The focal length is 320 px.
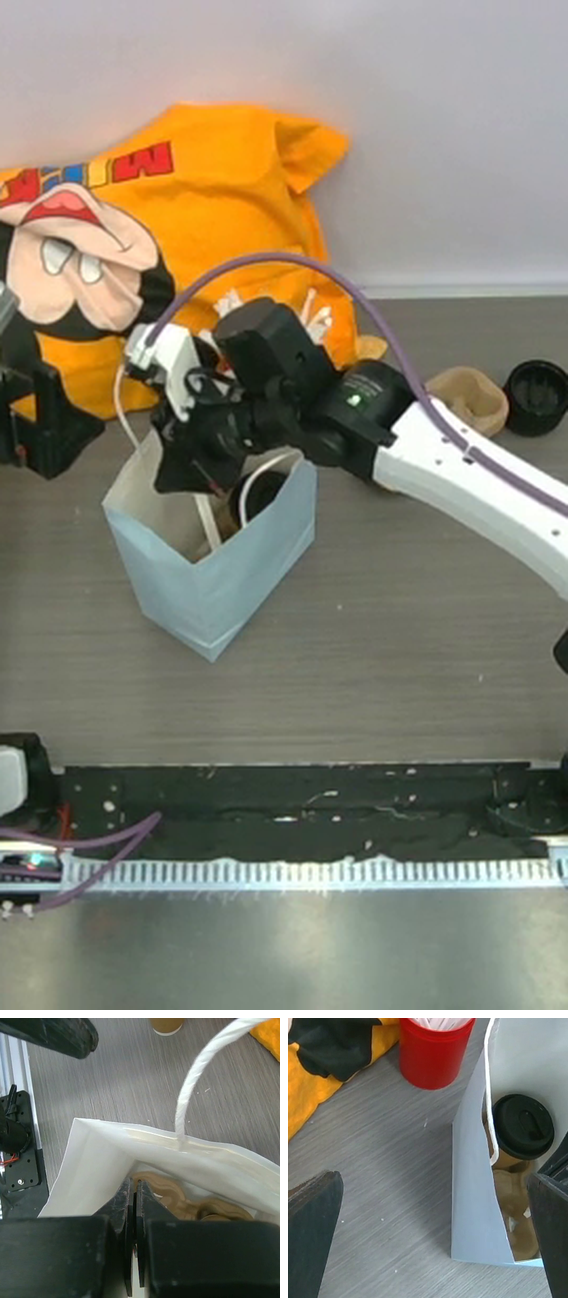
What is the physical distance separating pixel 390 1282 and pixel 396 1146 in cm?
19.5

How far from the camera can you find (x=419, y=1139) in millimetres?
513

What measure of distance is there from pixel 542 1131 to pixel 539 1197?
0.917ft

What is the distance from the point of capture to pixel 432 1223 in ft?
1.57

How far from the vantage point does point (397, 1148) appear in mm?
506

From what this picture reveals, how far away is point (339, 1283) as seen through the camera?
0.45 meters

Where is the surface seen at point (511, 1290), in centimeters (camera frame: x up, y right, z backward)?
(-18.6, 11.8, -46.1)

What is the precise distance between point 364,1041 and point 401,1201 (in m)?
0.25

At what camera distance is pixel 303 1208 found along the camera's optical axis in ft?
0.36

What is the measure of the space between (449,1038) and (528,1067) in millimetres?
117

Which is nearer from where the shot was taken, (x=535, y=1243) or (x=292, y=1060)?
(x=292, y=1060)

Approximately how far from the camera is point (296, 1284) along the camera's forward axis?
107 mm

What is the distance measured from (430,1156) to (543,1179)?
14.89 inches

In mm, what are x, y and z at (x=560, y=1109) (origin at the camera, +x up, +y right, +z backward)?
(60, 165, -391)

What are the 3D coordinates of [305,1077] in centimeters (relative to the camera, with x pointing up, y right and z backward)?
(10.9, -16.6, -43.9)

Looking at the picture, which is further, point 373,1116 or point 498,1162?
point 373,1116

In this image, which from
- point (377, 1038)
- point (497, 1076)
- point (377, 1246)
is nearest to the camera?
point (497, 1076)

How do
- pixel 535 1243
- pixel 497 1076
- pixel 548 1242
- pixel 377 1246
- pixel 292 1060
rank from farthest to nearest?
pixel 377 1246 > pixel 535 1243 > pixel 292 1060 > pixel 497 1076 > pixel 548 1242

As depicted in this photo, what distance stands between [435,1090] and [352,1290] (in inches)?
12.80

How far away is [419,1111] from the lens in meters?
0.53

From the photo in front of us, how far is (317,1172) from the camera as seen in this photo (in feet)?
1.60

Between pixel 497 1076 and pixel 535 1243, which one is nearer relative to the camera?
pixel 497 1076

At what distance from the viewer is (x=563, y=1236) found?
108mm
